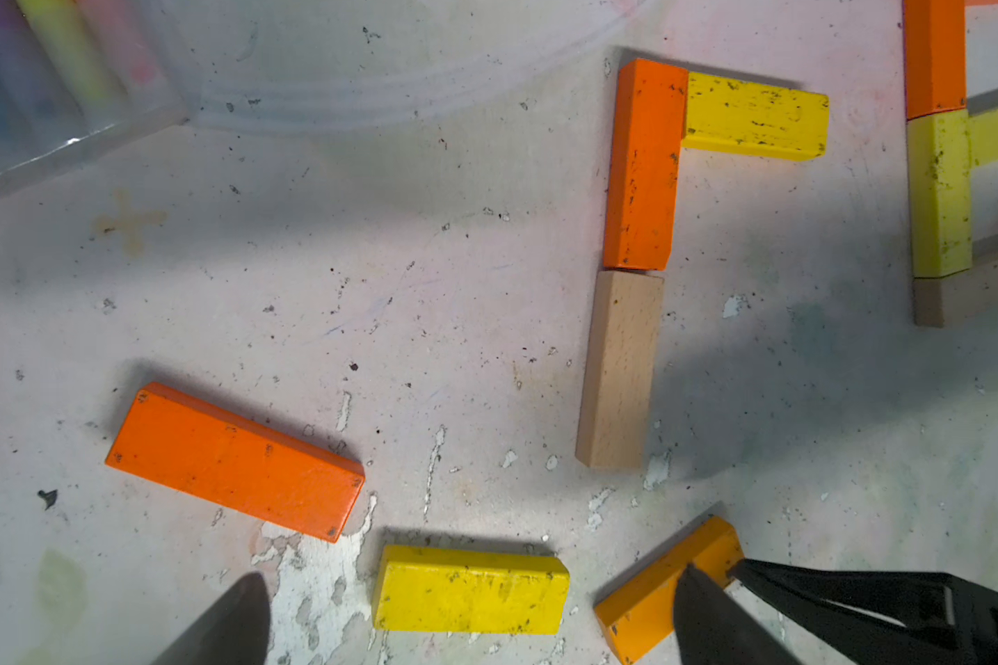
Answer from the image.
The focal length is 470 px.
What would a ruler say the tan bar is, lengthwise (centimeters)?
8.9
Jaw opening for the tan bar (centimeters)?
3.3
